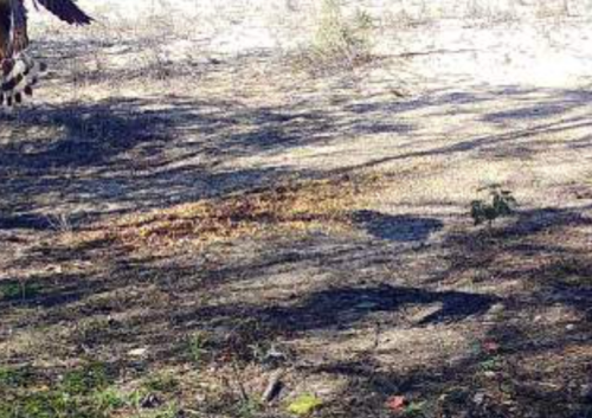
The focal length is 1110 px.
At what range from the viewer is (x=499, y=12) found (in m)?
14.6

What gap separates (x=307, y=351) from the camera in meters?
4.38

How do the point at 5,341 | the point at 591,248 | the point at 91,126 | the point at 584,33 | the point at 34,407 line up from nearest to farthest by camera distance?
1. the point at 34,407
2. the point at 5,341
3. the point at 591,248
4. the point at 91,126
5. the point at 584,33

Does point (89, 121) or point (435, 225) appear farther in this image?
point (89, 121)

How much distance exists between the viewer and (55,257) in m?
5.93

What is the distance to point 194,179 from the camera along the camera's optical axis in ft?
25.4

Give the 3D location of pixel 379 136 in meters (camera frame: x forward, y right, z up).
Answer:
(8.82, 0.66, 0.57)

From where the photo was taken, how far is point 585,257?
5384mm

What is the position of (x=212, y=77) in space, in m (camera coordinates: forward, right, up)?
(11.68, -0.88, 1.39)

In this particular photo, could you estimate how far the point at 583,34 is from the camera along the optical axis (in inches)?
496

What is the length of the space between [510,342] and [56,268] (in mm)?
2495

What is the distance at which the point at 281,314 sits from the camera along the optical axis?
484 cm

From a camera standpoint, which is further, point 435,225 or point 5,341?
point 435,225

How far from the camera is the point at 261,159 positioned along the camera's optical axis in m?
8.25

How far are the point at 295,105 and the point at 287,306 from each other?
539cm

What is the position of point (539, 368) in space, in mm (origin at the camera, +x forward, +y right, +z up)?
(4089, 894, -587)

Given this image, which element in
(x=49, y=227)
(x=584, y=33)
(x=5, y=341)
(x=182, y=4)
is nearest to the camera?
(x=5, y=341)

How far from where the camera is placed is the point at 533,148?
7960mm

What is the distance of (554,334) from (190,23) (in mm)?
11615

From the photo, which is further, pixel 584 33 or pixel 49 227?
pixel 584 33

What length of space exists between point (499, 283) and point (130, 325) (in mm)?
1673

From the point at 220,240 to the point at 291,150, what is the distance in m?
2.53

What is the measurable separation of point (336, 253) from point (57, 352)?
5.59 feet
